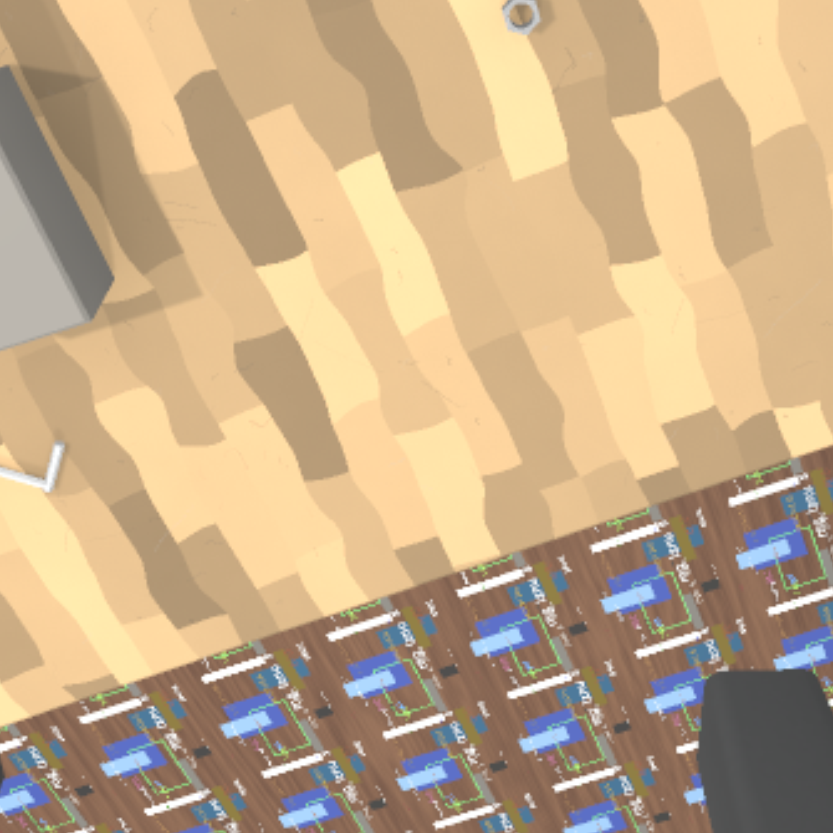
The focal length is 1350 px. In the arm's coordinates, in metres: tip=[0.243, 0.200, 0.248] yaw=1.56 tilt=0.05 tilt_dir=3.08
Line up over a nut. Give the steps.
Nut: at (513, 26)
Spot straight below the gripper: (413, 6)
Error right in the image ≈ 0.027 m
Error up in the image ≈ -0.004 m
Image right, in the arm's axes = (cos(yaw), sin(yaw)) = (cos(1.56), sin(1.56)) = (0.011, 1.000)
Image up, in the arm's axes = (-sin(yaw), cos(yaw)) = (-1.000, 0.011)
Move = error right × image right + error up × image up = 0.027 × (0.011, 1.000) + (-0.004) × (-1.000, 0.011) = (0.004, 0.027) m
New position = tip + move = (0.243, 0.200) + (0.004, 0.027) = (0.247, 0.227) m
Distance to move = √(0.004² + 0.027²) = 0.027 m
Lined up before the move (within 0.02 m)? 0.027 ≥ 0.02, so no
